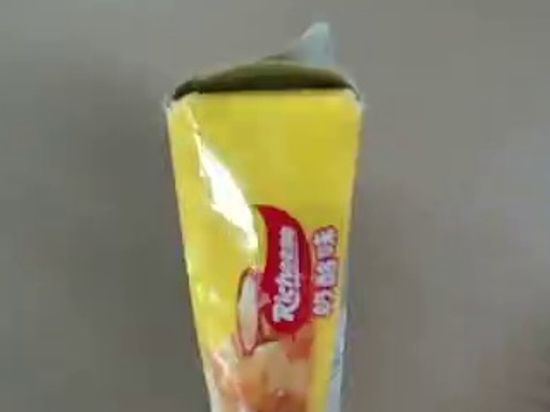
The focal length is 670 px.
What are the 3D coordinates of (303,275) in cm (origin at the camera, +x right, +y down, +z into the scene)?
(0.5, 1.2, 11.0)

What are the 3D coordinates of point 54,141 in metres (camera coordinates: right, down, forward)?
(-0.167, -0.048, 0.521)

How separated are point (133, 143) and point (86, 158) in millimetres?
40

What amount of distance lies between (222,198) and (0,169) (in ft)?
1.55

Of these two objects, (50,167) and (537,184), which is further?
(50,167)

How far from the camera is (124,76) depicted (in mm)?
505

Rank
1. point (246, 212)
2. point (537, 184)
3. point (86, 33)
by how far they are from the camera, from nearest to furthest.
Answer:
1. point (246, 212)
2. point (537, 184)
3. point (86, 33)

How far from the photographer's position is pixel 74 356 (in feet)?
1.72

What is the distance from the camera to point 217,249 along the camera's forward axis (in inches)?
4.34

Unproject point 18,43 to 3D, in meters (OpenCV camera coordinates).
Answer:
(-0.194, -0.122, 0.526)

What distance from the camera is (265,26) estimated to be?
18.78 inches

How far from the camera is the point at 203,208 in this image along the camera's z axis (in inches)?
4.38

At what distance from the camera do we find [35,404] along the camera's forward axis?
1.750 ft

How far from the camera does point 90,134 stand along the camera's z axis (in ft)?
1.68

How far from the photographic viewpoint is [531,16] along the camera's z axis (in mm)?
432

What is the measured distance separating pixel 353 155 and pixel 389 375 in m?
0.38

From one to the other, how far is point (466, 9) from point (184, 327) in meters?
0.30

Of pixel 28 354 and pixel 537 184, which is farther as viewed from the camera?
pixel 28 354

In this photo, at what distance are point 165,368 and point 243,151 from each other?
0.42 m

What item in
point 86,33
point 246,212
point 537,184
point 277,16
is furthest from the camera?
point 86,33

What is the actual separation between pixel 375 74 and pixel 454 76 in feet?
0.17

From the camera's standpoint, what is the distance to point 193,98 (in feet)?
0.37

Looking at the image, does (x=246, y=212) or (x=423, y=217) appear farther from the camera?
(x=423, y=217)
